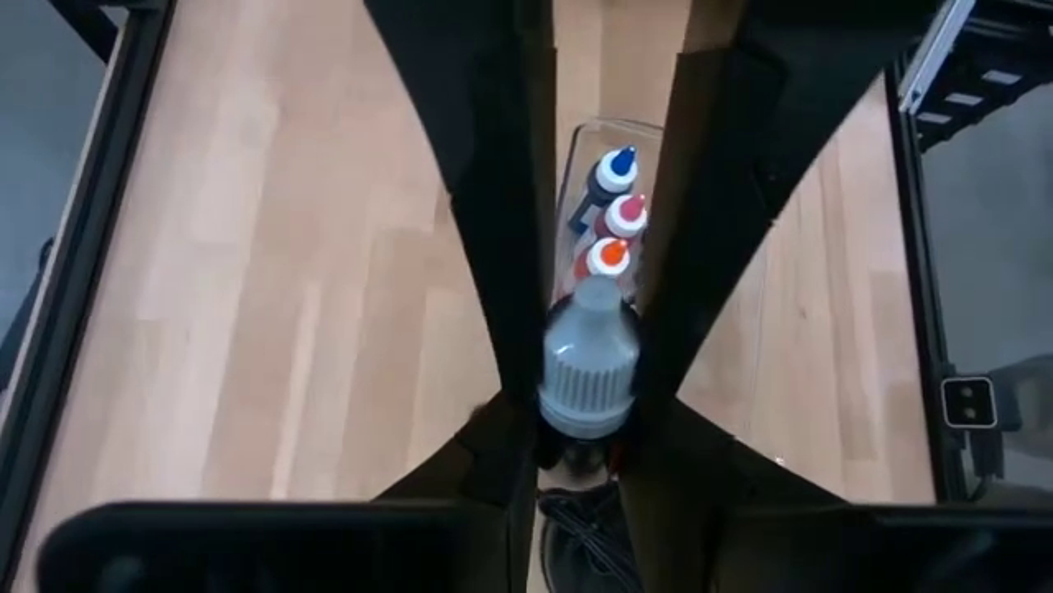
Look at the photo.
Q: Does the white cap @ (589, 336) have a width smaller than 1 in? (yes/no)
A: yes
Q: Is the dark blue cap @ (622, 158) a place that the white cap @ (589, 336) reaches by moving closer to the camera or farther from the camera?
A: farther
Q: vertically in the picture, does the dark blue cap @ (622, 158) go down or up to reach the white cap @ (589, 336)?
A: down
